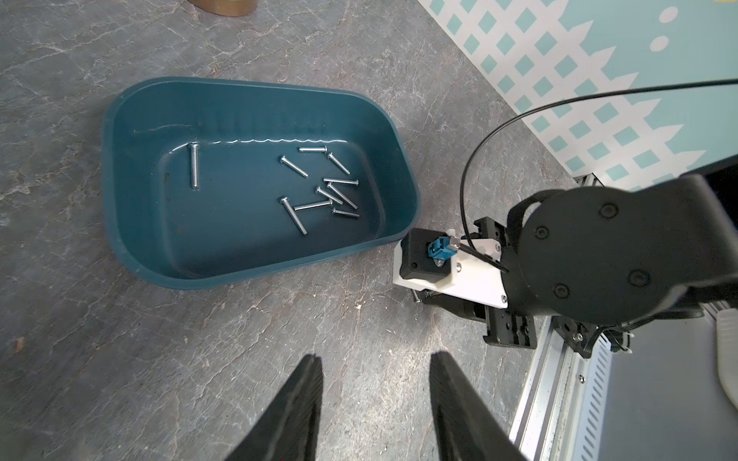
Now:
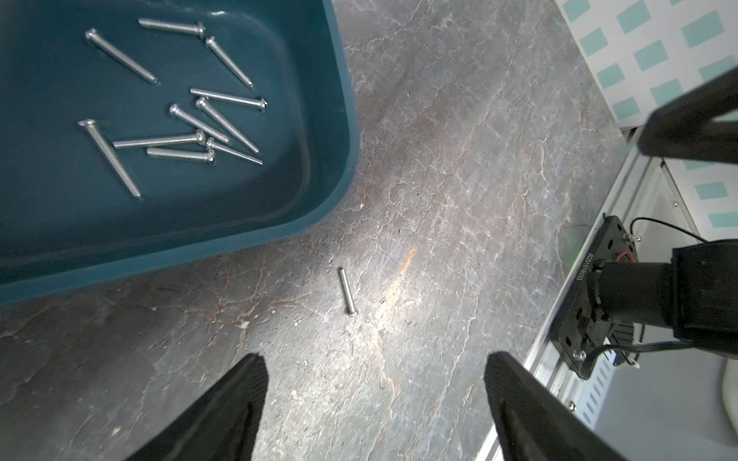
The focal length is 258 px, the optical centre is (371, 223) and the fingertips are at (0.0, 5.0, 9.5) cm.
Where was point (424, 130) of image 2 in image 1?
[441, 189]
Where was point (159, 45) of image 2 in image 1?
[306, 159]
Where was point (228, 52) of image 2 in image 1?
[338, 159]
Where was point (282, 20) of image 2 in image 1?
[363, 140]
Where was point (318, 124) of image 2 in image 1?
[387, 191]
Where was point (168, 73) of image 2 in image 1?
[312, 172]
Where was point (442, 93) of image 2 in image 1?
[448, 167]
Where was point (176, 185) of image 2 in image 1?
[320, 227]
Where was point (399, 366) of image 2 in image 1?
[450, 339]
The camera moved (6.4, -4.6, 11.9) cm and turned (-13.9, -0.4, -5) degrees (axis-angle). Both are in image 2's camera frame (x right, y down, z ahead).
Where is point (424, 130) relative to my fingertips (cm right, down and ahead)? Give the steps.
Match in image 1: (441, 189)
Lens distortion: small
Corrected for the turn = (441, 189) rotated by (13.9, 0.4, 5) degrees = (453, 129)
Parallax in x = 453 - 424 = 29 px
Pixels from centre = 453 - 371 = 82 px
Depth = (focal length * move right - pixels from centre * move ahead) / parallax = (258 * 6.4 - 82 * 11.9) / 29 = (1651.2 - 975.8) / 29 = 675.4 / 29 = 23.3 cm
Right of the camera: about 4.7 cm
Down from the camera: about -7.9 cm
From the fingertips = (right, down, depth) - fingertips = (4.7, -7.9, 23.3) - (0.0, 5.0, 9.5) = (4.7, -12.9, 13.8) cm
Is that point where the fingertips would close? no
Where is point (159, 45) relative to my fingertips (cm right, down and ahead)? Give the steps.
Match in image 1: (306, 159)
Lens distortion: small
Corrected for the turn = (306, 159) rotated by (13.9, 0.4, 5) degrees = (311, 81)
Parallax in x = 311 - 159 = 152 px
Pixels from centre = 311 - 371 = -60 px
Depth = (focal length * move right - pixels from centre * move ahead) / parallax = (258 * 6.4 - (-60) * 11.9) / 152 = (1651.2 - (-714)) / 152 = 2365.2 / 152 = 15.6 cm
Right of the camera: about -12.9 cm
Down from the camera: about -10.1 cm
From the fingertips = (right, down, depth) - fingertips = (-12.9, -10.1, 15.6) - (0.0, 5.0, 9.5) = (-12.9, -15.1, 6.1) cm
Is that point where the fingertips would close? no
